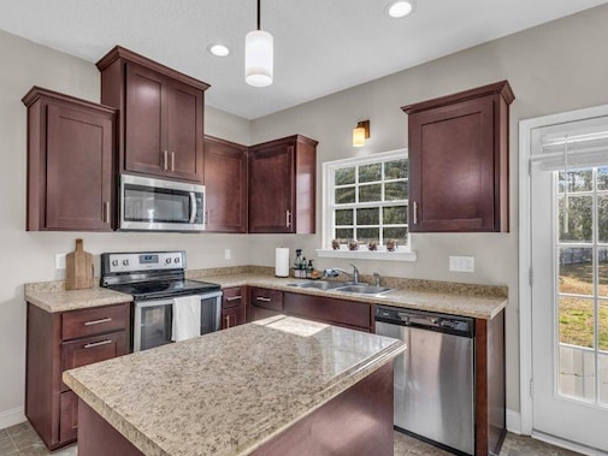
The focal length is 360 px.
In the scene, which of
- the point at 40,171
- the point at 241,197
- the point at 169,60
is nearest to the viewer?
the point at 40,171

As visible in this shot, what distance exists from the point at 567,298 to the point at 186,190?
9.60 feet

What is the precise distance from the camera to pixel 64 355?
211 centimetres

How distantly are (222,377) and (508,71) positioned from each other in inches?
111

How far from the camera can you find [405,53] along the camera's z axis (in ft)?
9.40

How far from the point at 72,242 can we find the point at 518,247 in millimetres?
3324

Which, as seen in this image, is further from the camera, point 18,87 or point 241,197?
point 241,197

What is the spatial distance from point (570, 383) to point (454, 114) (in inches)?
76.0

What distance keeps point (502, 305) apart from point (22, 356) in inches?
133

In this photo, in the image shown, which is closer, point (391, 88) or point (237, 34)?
point (237, 34)

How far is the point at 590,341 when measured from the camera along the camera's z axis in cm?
238

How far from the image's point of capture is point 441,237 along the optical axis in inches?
114

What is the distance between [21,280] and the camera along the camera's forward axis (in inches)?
96.9

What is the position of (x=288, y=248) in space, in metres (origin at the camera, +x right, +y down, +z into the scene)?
(-0.18, 0.22, 3.85)

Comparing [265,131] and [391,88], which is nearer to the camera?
[391,88]

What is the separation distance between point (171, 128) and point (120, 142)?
1.48 feet

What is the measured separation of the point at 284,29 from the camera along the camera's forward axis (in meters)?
2.50

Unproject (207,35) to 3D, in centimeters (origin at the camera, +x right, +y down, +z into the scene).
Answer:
(-70, -138, 257)

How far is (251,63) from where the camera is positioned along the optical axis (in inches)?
58.6

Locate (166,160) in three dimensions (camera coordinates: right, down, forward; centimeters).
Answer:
(-113, -55, 289)

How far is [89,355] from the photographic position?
2216 mm

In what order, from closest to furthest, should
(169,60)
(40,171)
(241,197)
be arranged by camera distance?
(40,171) < (169,60) < (241,197)

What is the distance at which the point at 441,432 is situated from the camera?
2289mm
